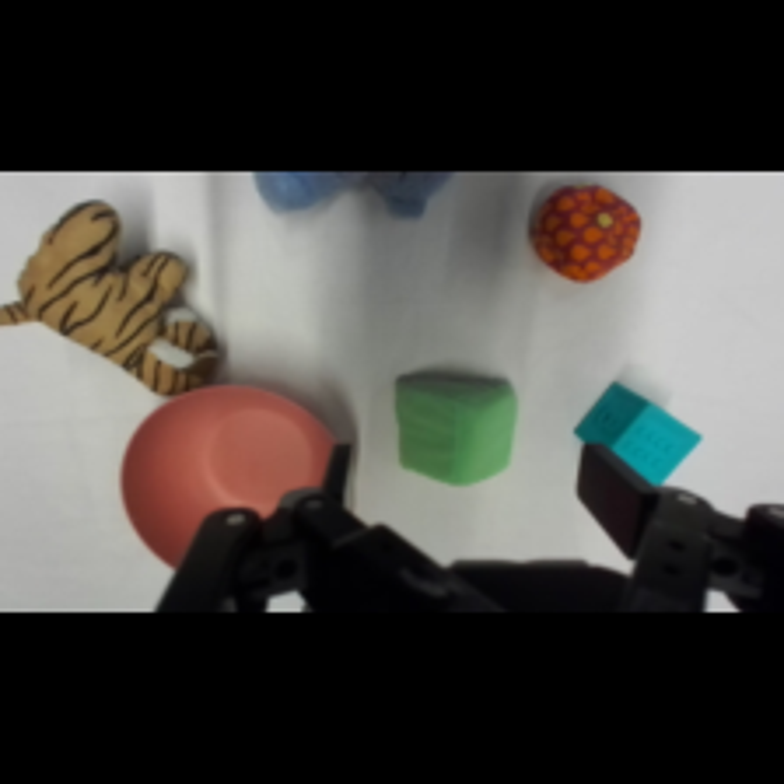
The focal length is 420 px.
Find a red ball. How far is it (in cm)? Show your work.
Pixel: (586, 232)
Edges: (549, 196), (618, 265)
Size in pixels = sqrt((618 - 549)^2 + (265 - 196)^2) = 98 px
Real size ≈ 6.5 cm
Distance from the camera = focal length * real size / size in pixels = 420 * 6.5 / 98 = 27.9 cm
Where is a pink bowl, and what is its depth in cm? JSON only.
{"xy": [218, 474], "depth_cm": 37.2}
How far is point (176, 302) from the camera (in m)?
0.330
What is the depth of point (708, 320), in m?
0.344
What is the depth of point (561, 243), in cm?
28.0
